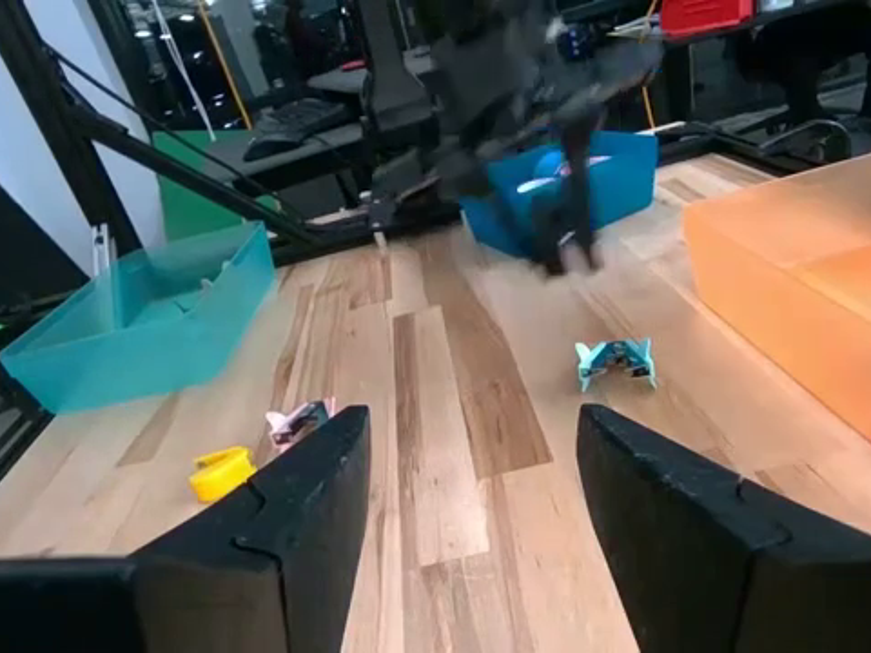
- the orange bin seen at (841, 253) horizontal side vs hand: right
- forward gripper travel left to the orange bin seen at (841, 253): 33.3 centimetres
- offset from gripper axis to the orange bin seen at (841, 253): right 29.9 centimetres, then down 4.4 centimetres
